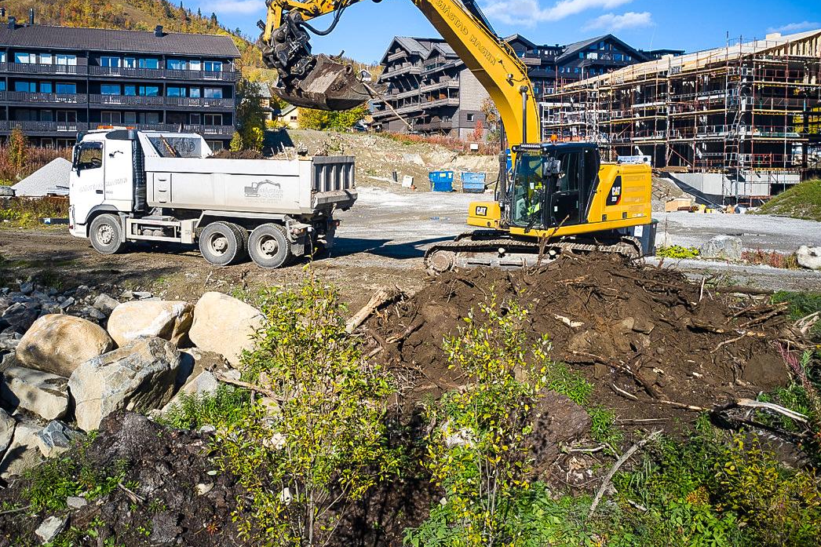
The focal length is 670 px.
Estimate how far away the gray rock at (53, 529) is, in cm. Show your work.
Opposite edges: (40, 542), (67, 516)
Actual size ≈ 31.8 cm
Apparent size = √((67 − 40)² + (542 − 516)²) = 37 px
Depth = focal length × actual size / apparent size = 670 × 31.8 / 37 = 575.8 cm
